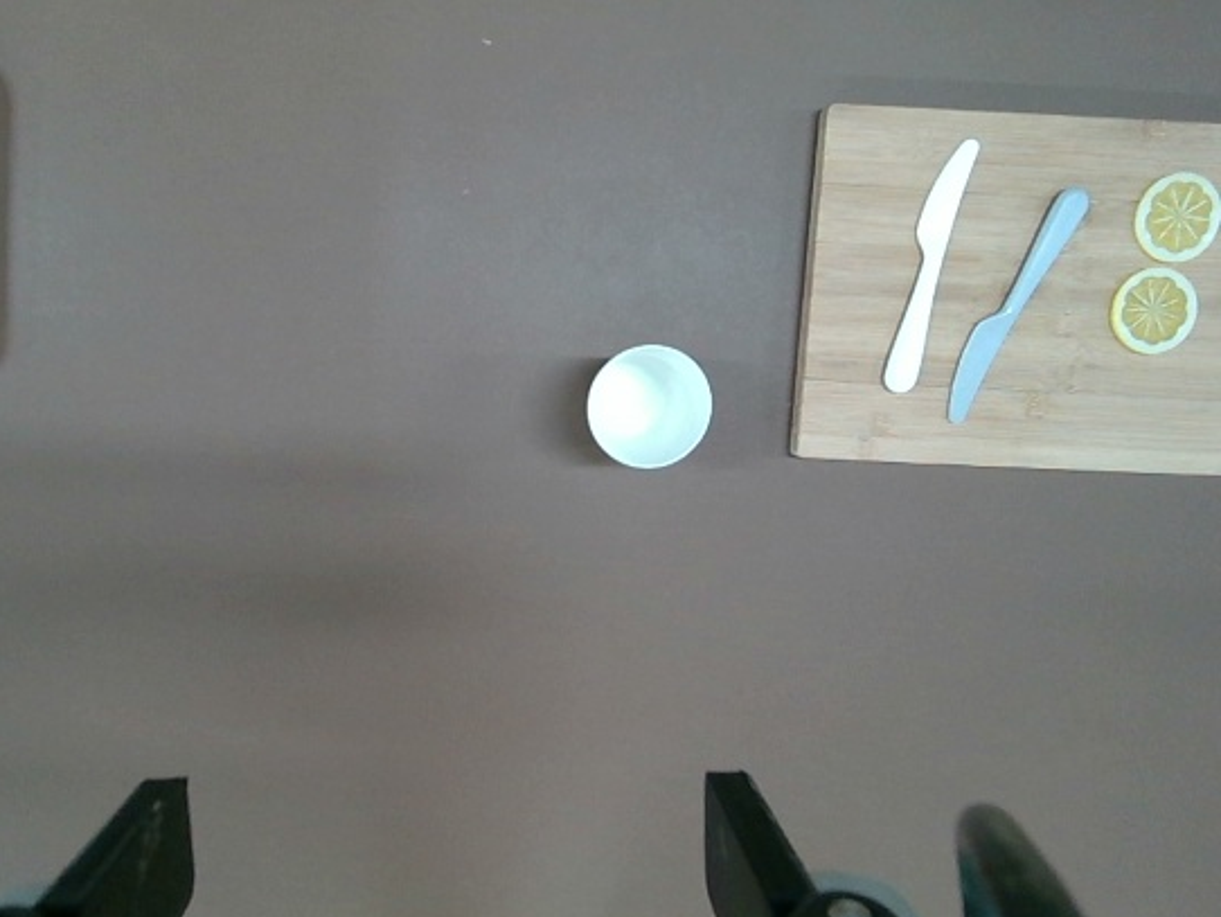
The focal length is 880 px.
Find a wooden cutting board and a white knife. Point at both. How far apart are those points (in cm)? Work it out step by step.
Wooden cutting board: at (1068, 399), depth ≈ 60.6 cm
White knife: at (938, 217), depth ≈ 58.4 cm
Difference in the image plane ≈ 15.9 cm
Depth difference = 60.6 - 58.4 = 2.2 cm
Straight-line distance = sqrt(difference in the image plane^2 + depth difference^2) = sqrt(15.9^2 + 2.2^2) = 16.1 cm
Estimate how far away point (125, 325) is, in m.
0.60
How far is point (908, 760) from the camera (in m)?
0.66
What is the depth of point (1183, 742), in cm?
66.0
